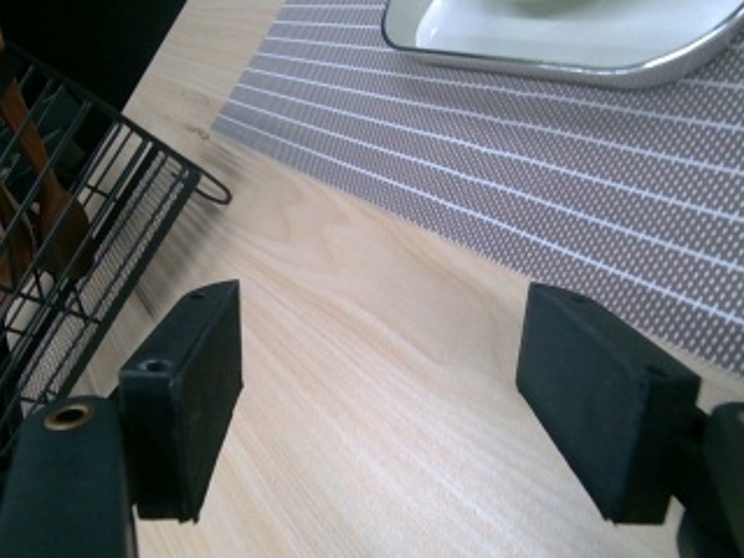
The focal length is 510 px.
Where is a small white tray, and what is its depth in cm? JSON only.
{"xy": [614, 43], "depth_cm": 17.4}
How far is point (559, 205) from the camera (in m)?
0.17
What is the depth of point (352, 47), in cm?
28.4
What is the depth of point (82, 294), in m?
0.40
